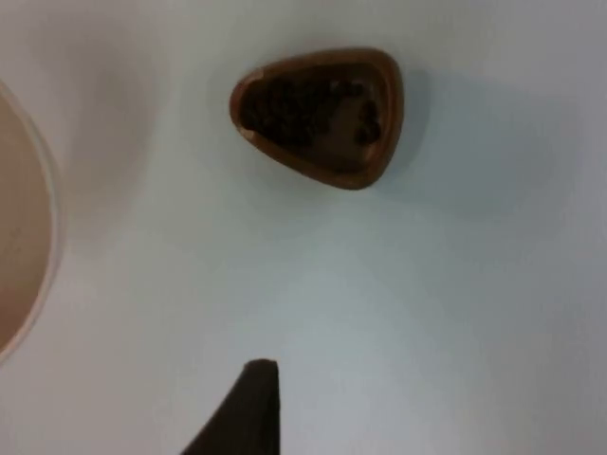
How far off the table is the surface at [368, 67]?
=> It's 1.7 centimetres up.
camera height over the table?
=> It's 33.2 centimetres up.
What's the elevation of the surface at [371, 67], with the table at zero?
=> Its height is 1.7 centimetres.
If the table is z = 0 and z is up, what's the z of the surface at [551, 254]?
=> It's 0.0 centimetres up.
